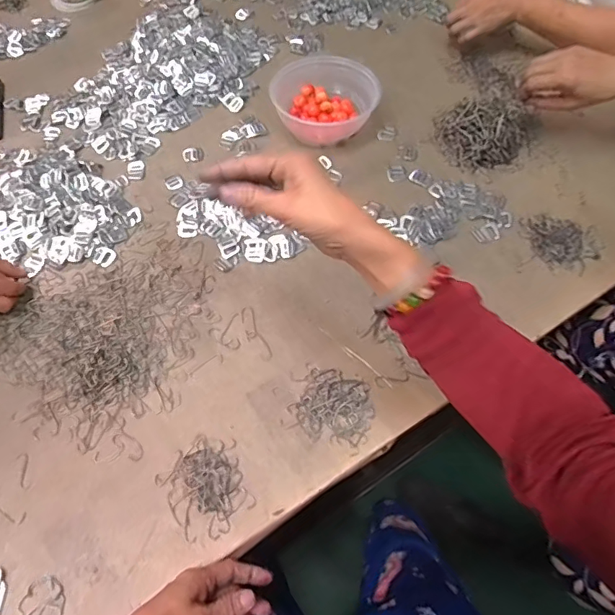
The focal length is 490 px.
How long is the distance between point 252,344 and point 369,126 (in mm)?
425

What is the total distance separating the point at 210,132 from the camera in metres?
0.77

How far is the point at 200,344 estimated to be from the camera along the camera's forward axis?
59.3 centimetres

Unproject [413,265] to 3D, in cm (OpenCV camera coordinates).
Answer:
(7.5, -3.4, 38.2)

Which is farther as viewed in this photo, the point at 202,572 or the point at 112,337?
the point at 112,337

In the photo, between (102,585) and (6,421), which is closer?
(102,585)

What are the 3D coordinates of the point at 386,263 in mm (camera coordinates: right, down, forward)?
(55, -36, 378)

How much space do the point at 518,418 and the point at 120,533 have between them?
1.225ft

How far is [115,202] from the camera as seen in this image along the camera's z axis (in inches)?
26.89

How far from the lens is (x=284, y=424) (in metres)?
0.56

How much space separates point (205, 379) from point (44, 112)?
587 millimetres

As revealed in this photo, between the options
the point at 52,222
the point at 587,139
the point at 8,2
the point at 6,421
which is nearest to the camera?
the point at 6,421

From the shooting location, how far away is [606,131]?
84.6cm

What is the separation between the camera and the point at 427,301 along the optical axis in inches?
14.97

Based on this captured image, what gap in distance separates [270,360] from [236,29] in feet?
2.30

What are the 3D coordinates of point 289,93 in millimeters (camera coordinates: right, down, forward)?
(-33, -350, 764)

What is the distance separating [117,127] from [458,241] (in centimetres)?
56.2

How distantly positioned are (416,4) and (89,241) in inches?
32.30

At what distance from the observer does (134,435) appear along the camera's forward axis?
21.13 inches

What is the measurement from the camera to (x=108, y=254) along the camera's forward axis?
25.26 inches

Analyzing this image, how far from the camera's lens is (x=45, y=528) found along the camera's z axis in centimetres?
48.8

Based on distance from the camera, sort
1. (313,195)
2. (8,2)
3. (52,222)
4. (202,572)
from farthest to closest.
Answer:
(8,2), (52,222), (202,572), (313,195)

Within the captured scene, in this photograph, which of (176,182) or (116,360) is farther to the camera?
(176,182)
